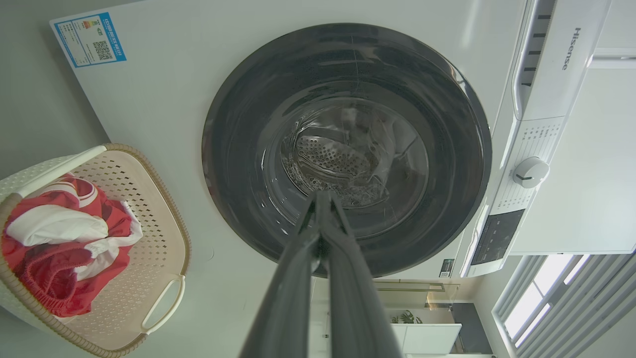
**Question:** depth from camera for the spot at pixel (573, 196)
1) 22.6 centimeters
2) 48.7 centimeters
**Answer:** 2

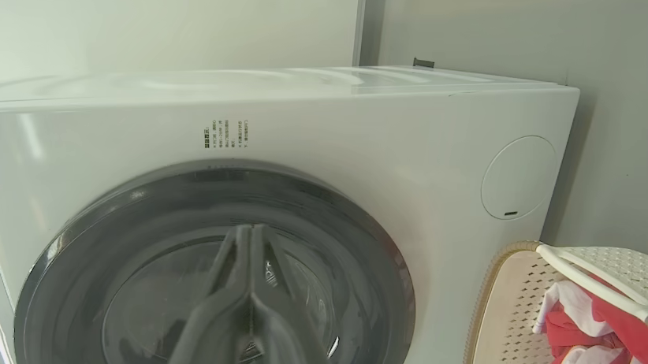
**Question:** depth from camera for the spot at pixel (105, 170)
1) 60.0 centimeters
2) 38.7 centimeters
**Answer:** 2

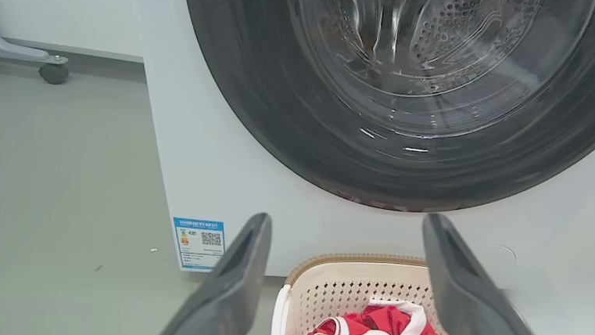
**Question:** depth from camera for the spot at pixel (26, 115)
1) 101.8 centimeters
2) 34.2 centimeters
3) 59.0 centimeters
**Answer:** 1

